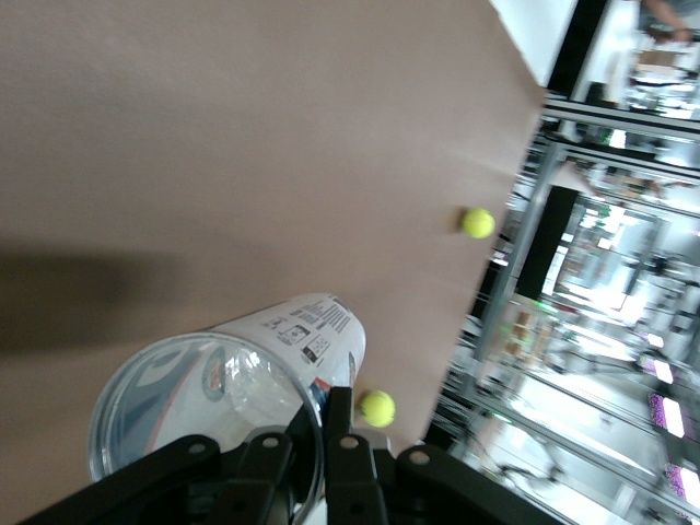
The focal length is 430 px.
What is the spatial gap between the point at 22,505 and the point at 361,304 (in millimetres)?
470

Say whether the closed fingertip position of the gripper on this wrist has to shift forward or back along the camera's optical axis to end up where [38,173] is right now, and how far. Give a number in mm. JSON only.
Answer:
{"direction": "forward", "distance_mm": 91}

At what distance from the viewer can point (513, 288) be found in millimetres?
1938

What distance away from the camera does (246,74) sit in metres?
0.353

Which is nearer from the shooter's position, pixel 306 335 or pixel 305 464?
pixel 305 464

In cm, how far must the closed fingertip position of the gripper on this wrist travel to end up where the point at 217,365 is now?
7.4

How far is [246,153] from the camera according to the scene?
38.3cm

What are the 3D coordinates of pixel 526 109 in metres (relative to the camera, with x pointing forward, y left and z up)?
(1.090, -0.448, 0.407)

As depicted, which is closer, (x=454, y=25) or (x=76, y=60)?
(x=76, y=60)

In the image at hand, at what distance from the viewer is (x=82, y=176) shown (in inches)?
10.89

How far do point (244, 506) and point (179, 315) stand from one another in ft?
1.086

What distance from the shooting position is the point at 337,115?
0.470 metres

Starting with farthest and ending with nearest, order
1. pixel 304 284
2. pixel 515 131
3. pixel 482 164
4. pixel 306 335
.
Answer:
pixel 515 131 → pixel 482 164 → pixel 304 284 → pixel 306 335

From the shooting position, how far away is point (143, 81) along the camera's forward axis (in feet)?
0.941

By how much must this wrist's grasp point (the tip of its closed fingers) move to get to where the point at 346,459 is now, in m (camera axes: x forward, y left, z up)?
(-0.055, -0.008, 0.013)

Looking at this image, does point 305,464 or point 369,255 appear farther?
point 369,255

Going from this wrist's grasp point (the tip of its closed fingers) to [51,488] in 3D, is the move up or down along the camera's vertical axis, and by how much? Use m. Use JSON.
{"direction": "down", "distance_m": 0.116}

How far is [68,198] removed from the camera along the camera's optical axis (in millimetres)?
274

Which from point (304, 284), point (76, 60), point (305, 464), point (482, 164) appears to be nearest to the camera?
point (305, 464)

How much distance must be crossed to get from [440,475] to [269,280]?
39.2cm

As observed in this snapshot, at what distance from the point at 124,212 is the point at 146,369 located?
0.608ft

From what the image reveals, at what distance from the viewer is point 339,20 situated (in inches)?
16.55

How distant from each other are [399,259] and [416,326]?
266mm

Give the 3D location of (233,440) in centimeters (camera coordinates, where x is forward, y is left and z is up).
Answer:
(20.1, 5.7, -8.2)

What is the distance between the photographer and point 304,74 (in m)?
0.408

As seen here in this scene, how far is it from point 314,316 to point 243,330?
65 mm

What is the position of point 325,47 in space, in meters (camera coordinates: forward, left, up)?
(0.417, 0.028, 0.217)
